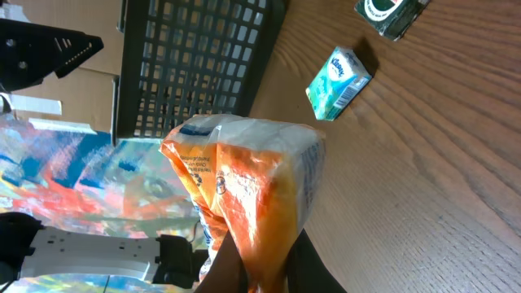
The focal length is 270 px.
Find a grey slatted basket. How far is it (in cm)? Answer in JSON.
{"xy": [199, 41], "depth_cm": 48.3}
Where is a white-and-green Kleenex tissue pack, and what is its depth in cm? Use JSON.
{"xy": [343, 77], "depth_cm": 28.6}
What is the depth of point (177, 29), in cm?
45.8
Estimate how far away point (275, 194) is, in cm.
6.9
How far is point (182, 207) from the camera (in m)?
1.191
